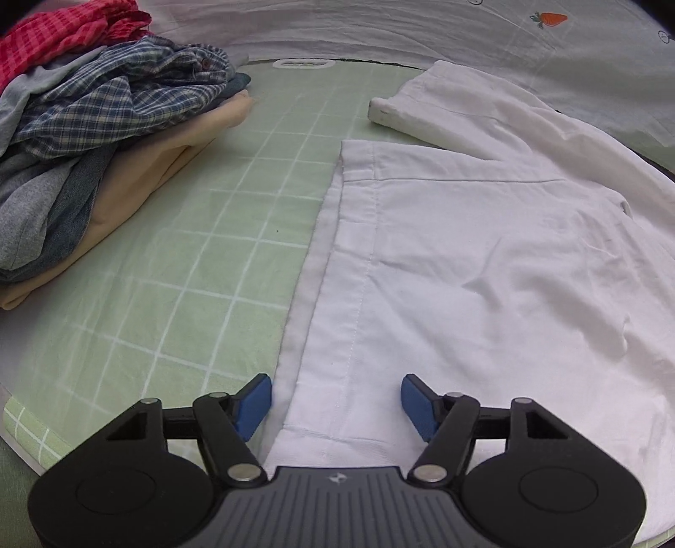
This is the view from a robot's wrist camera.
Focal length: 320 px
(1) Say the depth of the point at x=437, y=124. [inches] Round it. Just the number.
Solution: 10
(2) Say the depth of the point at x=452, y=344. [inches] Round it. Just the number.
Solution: 7
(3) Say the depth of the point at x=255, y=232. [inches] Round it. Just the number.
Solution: 8
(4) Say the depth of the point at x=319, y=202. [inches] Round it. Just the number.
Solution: 9
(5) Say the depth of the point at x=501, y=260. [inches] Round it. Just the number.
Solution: 7
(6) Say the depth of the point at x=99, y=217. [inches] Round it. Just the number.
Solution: 8
